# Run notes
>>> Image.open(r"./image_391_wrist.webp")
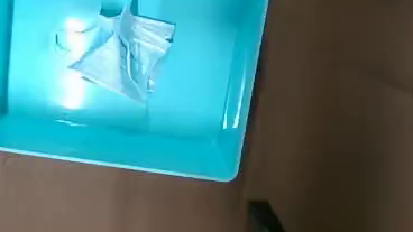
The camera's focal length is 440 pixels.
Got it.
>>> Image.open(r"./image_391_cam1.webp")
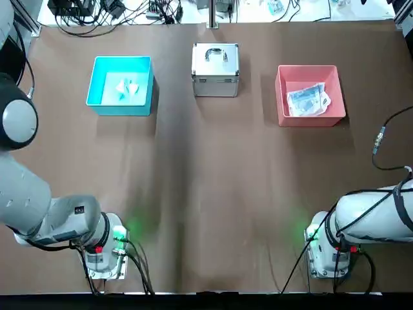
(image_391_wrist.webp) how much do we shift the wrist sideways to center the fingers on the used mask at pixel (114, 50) left 3.3 centimetres
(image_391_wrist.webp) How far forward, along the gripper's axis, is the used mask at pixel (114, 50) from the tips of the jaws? 36.6 centimetres
